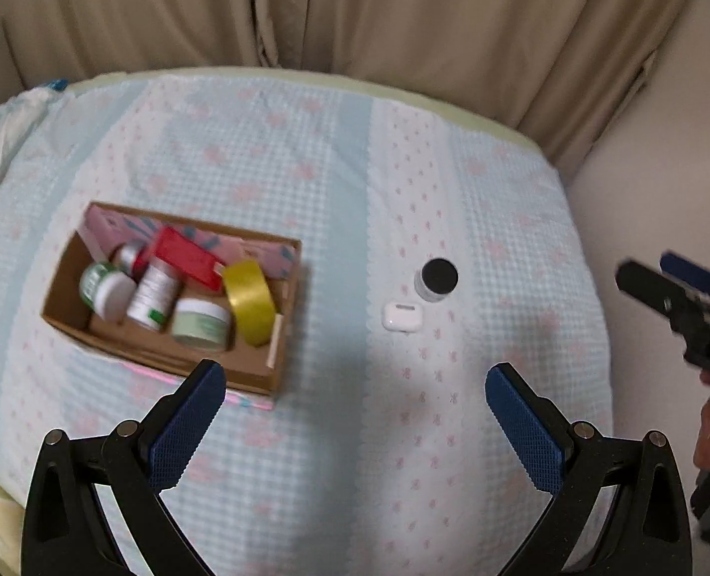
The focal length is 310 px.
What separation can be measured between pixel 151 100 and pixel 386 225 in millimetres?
644

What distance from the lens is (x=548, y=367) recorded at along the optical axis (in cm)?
40.4

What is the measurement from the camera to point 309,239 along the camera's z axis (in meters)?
0.435

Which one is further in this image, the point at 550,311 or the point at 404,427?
the point at 550,311

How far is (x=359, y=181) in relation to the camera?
49.4 cm

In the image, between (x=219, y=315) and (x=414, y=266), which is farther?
(x=414, y=266)

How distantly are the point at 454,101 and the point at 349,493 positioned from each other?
85.5cm

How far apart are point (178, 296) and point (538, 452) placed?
1.366 feet

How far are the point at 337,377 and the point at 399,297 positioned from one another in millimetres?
138

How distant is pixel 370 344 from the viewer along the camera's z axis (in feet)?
1.268

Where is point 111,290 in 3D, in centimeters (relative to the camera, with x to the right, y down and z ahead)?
(-30.8, 0.5, 30.0)

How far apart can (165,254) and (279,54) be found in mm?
650

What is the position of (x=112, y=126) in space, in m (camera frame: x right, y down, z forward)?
(-0.563, -0.369, 0.471)

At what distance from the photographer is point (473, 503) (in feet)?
1.015

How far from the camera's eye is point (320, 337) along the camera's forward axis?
38.0 cm

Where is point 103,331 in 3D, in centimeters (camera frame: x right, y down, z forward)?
(-34.7, 6.3, 31.7)

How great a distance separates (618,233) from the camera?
0.572 metres

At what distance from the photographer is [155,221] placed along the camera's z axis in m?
0.310

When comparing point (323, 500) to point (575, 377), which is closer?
point (323, 500)

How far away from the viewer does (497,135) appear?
0.660 m

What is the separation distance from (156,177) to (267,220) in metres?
0.237

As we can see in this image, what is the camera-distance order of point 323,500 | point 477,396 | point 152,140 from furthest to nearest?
point 152,140 → point 477,396 → point 323,500

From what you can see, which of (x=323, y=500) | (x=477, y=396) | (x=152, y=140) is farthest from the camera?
(x=152, y=140)
